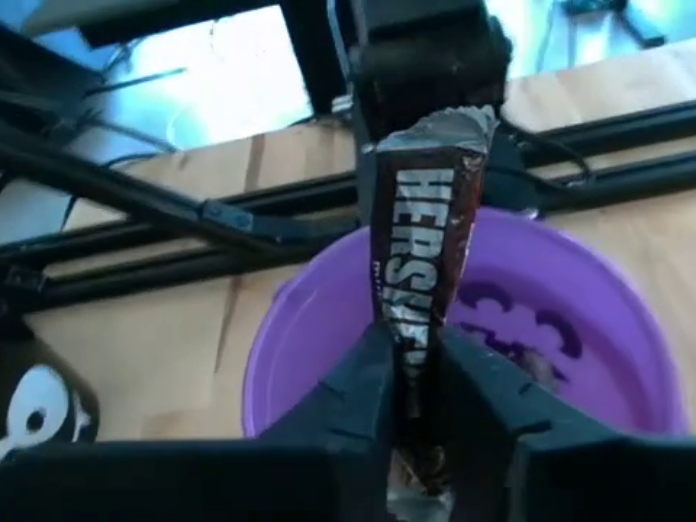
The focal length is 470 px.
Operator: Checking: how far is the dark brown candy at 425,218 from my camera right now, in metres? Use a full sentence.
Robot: The camera sees the dark brown candy at 425,218 at a depth of 0.093 metres.
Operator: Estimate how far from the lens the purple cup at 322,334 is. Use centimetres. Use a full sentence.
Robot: From where the picture was taken, the purple cup at 322,334 is about 21.0 centimetres away.
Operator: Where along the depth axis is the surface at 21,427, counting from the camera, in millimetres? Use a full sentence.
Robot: The surface at 21,427 lies at roughly 257 millimetres from the camera.
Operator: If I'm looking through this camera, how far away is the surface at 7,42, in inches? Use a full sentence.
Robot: Measured from the camera, the surface at 7,42 is 83.1 inches away.
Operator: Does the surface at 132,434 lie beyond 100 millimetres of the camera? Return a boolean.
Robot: true
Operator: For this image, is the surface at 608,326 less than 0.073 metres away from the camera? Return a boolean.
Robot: false
